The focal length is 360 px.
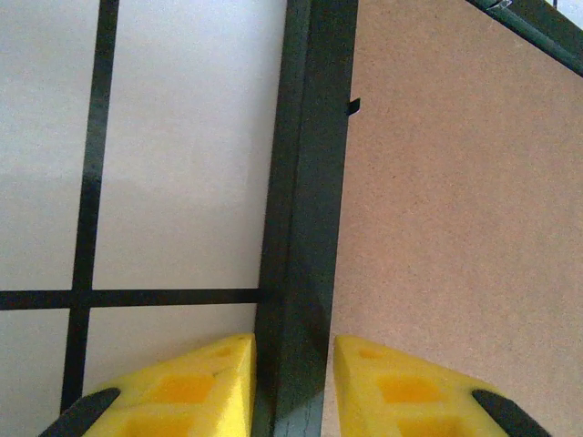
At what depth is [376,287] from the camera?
0.119 metres

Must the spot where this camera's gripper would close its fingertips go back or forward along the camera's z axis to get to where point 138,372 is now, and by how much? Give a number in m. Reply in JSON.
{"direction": "back", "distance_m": 0.023}

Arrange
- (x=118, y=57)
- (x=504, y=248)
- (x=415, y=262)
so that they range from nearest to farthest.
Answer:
(x=118, y=57), (x=415, y=262), (x=504, y=248)

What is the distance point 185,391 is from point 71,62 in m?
0.075

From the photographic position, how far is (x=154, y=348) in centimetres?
8.7

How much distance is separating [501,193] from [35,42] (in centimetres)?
16.6

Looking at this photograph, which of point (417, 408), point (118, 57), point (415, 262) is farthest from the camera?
point (415, 262)

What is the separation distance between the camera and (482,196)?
14.6 centimetres

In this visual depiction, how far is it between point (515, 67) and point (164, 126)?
0.154 m

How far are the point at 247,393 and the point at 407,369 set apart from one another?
0.114ft

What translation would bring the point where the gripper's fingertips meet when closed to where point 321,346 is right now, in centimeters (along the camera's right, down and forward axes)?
(0.7, 0.0, 0.3)

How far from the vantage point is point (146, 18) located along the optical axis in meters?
0.086

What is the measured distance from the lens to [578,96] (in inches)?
7.24

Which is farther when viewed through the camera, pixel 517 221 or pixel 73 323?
pixel 517 221

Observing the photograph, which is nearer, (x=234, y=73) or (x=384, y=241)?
(x=234, y=73)

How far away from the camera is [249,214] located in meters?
0.099

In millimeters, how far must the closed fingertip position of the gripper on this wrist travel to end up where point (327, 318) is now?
12

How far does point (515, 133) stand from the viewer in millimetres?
158

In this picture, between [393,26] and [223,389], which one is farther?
[393,26]

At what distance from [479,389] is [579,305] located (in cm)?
16.5

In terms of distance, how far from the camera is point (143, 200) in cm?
8.6

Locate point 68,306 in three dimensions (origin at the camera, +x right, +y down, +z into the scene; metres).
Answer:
(-0.048, 0.019, 0.078)

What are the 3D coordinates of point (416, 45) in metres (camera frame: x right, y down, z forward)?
(0.045, -0.063, 0.128)

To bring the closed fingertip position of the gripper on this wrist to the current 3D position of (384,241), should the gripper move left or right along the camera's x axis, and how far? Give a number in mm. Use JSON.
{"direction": "right", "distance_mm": 30}

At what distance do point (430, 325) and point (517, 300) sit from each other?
57 mm

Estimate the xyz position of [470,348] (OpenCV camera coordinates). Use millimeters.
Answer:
(72, 51, 143)

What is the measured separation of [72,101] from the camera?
79mm
